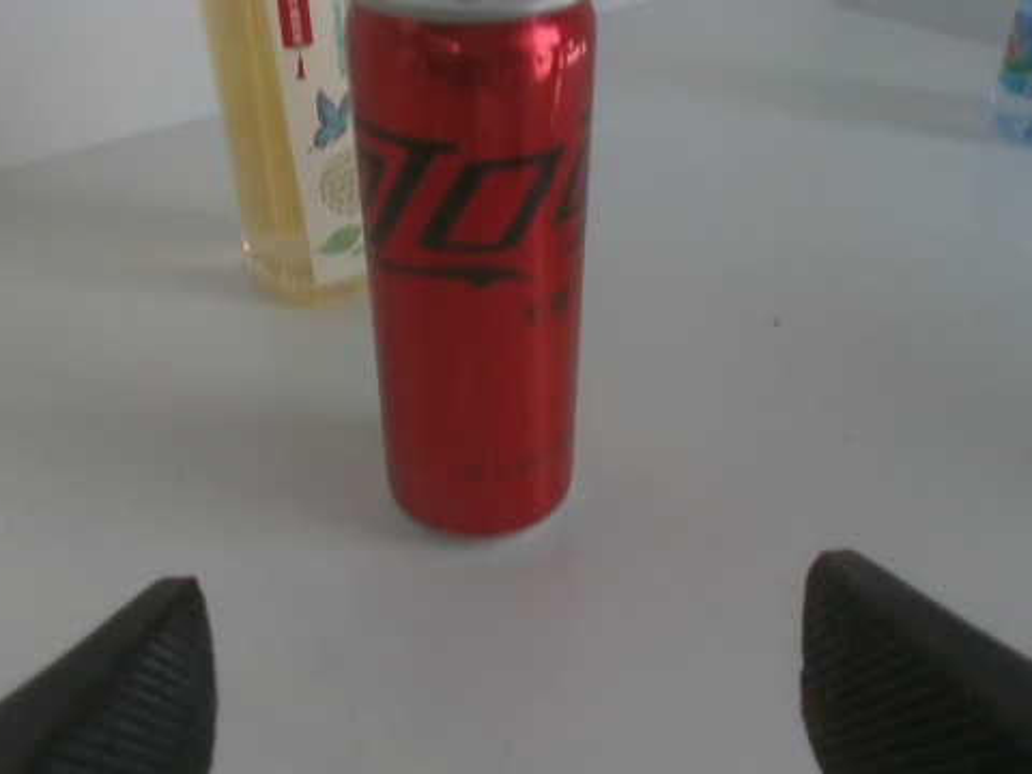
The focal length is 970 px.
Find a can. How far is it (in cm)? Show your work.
Pixel: (474, 269)
Endpoints: (368, 268), (581, 268)
Size in the image = 581 - 368 = 213 px
True size ≈ 5.2 cm
Depth = focal length * true size / size in the image = 970 * 5.2 / 213 = 23.7 cm
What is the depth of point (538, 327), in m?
0.236
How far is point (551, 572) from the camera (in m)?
0.264
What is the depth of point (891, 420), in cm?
31.9
